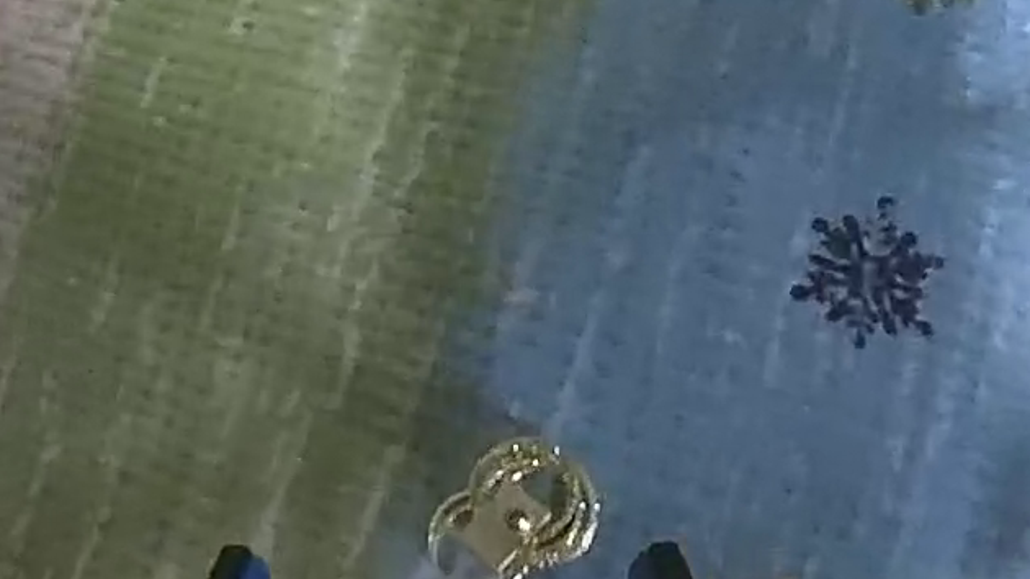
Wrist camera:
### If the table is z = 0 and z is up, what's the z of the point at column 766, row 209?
0.0cm.

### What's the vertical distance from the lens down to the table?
14.9cm.

